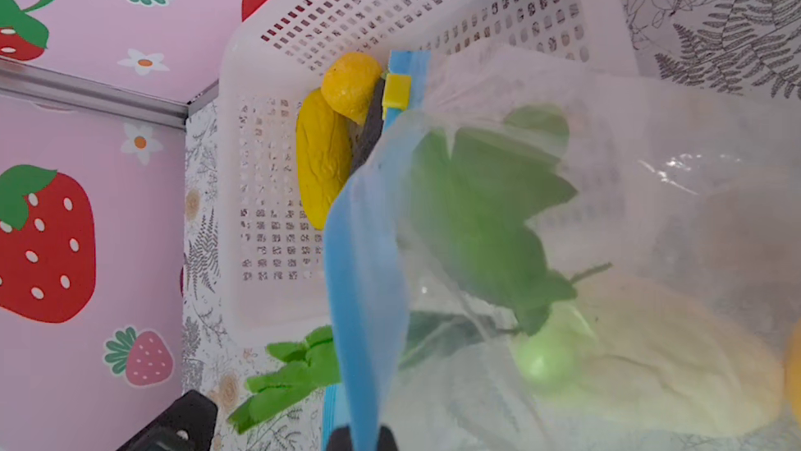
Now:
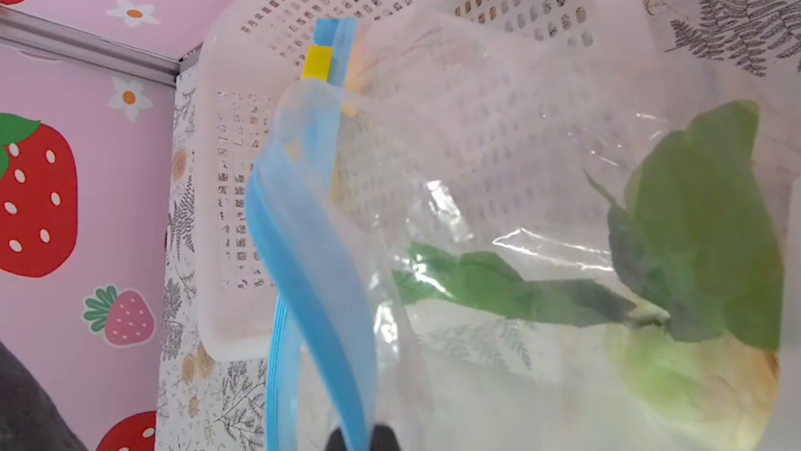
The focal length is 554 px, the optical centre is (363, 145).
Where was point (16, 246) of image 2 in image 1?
[38, 293]
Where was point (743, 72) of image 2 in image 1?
[724, 99]
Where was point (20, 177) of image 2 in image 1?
[40, 225]
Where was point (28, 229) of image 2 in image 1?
[49, 276]
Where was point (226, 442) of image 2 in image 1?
out of view
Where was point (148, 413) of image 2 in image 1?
out of view
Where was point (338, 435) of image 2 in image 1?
on the gripper
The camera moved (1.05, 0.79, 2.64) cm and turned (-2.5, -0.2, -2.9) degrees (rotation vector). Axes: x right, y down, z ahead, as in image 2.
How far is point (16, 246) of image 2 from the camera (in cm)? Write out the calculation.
Same point in image 1: (38, 293)
Lens distortion: small, but non-square pixels can throw off triangulation
Depth by eye ≈ 65.2 cm
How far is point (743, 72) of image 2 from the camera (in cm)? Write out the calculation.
Same point in image 1: (724, 99)
Lens distortion: small
Corrected for the turn = (724, 99) rotated by (2.5, 0.2, 2.9) degrees = (731, 93)
Disparity in y = 93 - 72 = 21 px
Pixels from centre = 93 - 145 = -52 px
Depth = (focal length · move down - pixels from centre · move ahead) / disparity = (554 · 0.79 - (-52) · 2.64) / 21 = (437.66 - (-137.28)) / 21 = 574.94 / 21 = 27.4 cm
